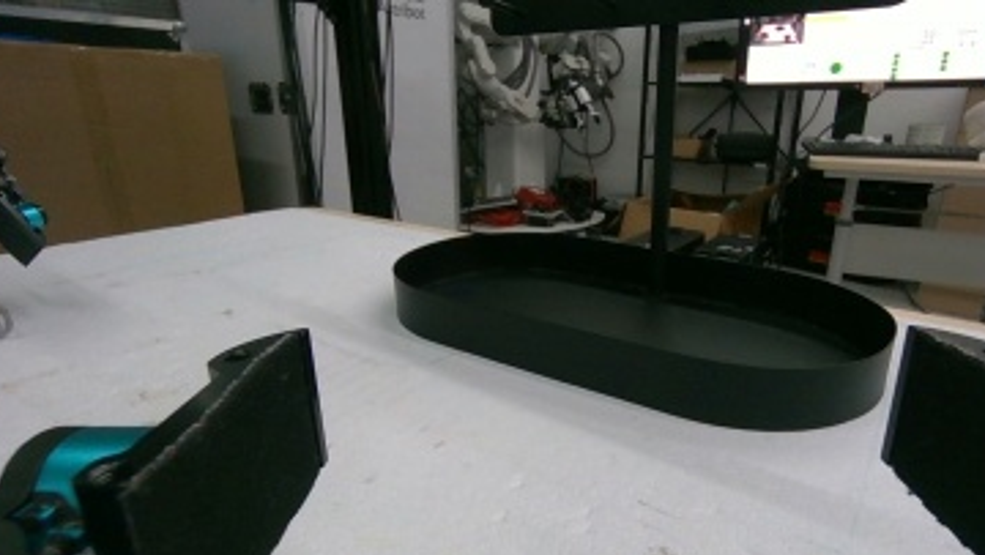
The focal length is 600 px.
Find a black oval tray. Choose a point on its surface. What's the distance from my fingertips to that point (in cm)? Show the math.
Where the fingertips would meet: at (585, 362), depth ≈ 11.2 cm
Black oval tray: at (751, 348), depth ≈ 33.2 cm
Ahead = object depth − fingertip depth = 33.2 − 11.2 = 22.0 cm
Right of the fingertips ≈ 11.0 cm
Down from the fingertips ≈ 0.5 cm
Distance = √(ahead² + right² + down²) = √(22.0² + 11.0² + 0.5²) = 24.6 cm
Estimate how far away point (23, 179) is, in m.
1.55
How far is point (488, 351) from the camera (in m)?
0.32
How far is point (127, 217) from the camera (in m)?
1.76
